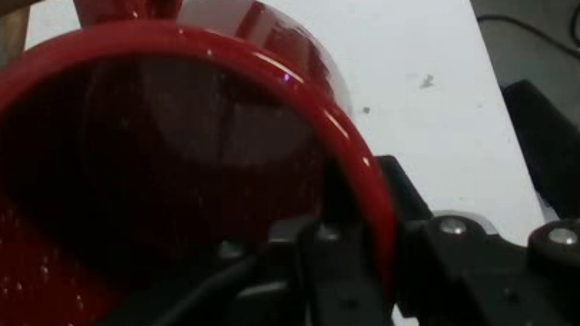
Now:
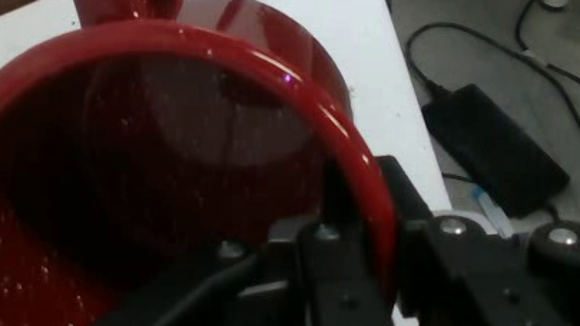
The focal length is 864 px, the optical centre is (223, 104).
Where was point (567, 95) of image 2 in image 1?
out of view
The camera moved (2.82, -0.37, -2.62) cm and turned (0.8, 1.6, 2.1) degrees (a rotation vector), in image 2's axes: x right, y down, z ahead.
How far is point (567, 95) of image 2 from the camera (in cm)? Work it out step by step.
In image 1: out of view, so can't triangulate
Depth by eye ≈ 132.3 cm
